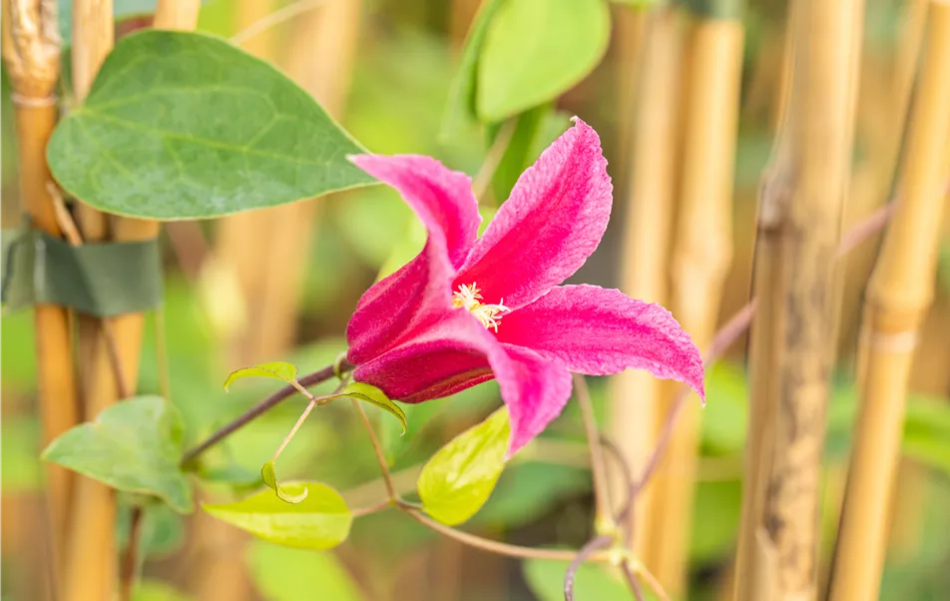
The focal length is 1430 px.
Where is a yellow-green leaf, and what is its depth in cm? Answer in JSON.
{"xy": [290, 518], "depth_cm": 25.2}
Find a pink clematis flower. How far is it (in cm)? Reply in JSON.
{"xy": [508, 293], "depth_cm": 23.0}
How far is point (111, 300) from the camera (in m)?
0.262
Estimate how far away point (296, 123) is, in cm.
24.7
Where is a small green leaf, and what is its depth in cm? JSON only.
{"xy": [197, 135], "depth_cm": 25.0}
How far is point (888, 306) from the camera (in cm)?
29.0
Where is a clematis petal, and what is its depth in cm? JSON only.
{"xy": [606, 333], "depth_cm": 22.1}
